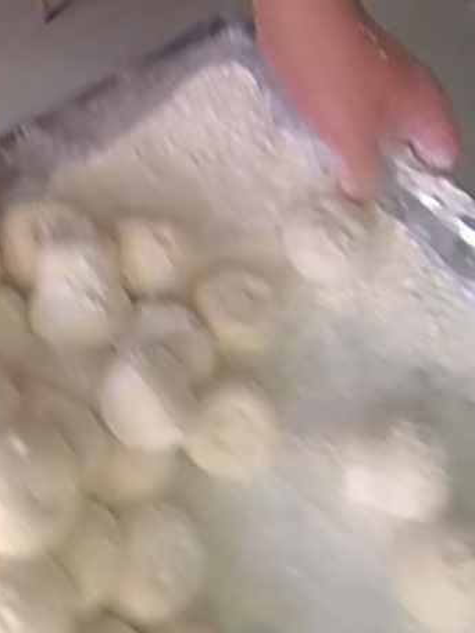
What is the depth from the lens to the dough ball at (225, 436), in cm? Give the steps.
Opposite edges: (233, 380), (233, 480)
True span parallel to the image plane ≈ 4.8 cm
Span in the image = 480 - 380 = 100 px
Focal length ≈ 820 px
Distance from the camera = focal length · true span / span in the image = 820 · 4.8 / 100 = 39.4 cm
